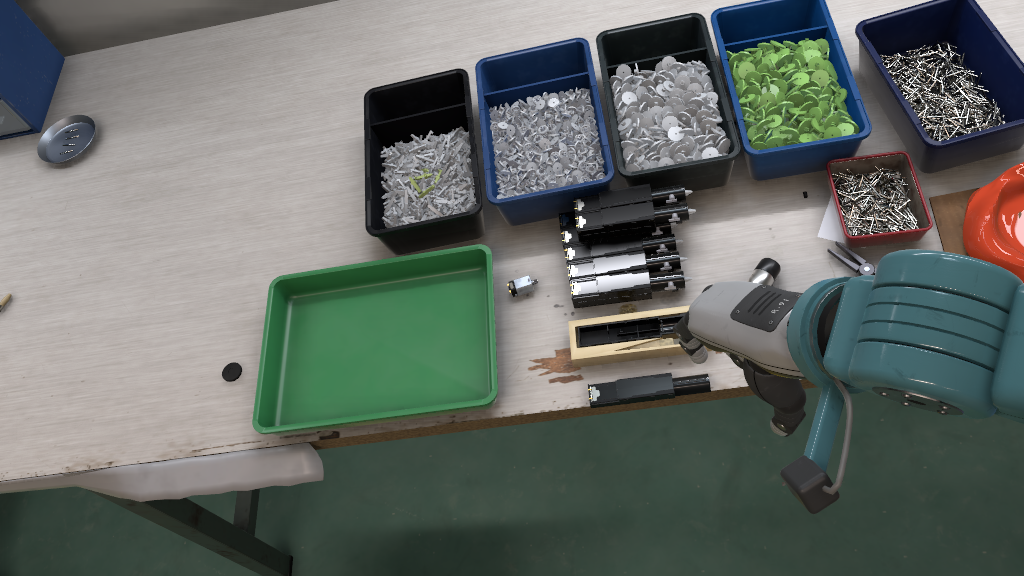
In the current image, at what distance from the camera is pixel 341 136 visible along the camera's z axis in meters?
1.132

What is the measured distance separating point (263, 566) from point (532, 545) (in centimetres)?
49.0

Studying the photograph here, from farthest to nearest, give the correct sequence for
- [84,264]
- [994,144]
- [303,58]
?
[303,58]
[84,264]
[994,144]

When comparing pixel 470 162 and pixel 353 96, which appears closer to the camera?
pixel 470 162

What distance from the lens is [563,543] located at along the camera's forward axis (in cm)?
152.9

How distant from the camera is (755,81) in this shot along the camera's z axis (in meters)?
0.960

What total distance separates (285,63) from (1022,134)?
957 millimetres

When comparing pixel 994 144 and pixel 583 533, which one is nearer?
pixel 994 144

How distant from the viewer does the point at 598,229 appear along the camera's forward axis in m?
0.914

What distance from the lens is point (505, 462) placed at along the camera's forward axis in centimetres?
163.2

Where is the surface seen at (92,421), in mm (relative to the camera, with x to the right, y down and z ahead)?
(-490, 156, 974)

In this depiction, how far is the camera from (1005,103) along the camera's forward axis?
924 mm

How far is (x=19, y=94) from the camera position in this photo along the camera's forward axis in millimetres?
1230

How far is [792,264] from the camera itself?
896 mm

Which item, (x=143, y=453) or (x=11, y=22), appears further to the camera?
(x=11, y=22)

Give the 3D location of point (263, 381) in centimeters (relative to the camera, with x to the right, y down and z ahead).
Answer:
(-27.3, 10.3, 91.5)

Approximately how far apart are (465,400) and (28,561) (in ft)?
4.421

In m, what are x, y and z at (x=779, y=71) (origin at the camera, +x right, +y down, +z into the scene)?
(0.308, -0.249, 0.960)

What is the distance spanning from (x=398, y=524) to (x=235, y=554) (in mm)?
311

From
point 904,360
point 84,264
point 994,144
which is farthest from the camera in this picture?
point 84,264

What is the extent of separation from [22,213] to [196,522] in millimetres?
528

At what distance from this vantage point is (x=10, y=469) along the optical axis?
0.963m

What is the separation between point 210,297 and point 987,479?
1301 mm
